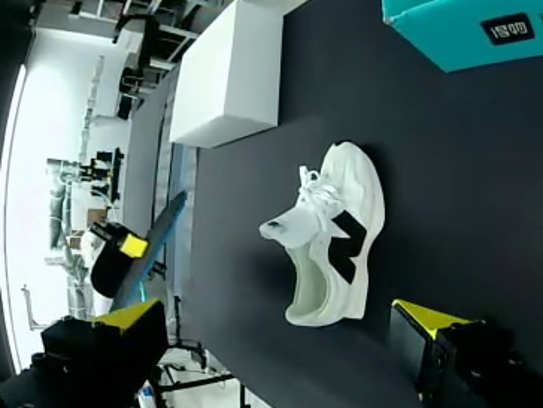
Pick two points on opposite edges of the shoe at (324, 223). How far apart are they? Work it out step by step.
True size ≈ 24.2 cm
Edges: (309, 171), (351, 317)
Size in the image = √((351 − 309)² + (317 − 171)²) = 152 px
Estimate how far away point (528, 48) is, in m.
0.257
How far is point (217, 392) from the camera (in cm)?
262.3
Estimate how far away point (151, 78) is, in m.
3.685
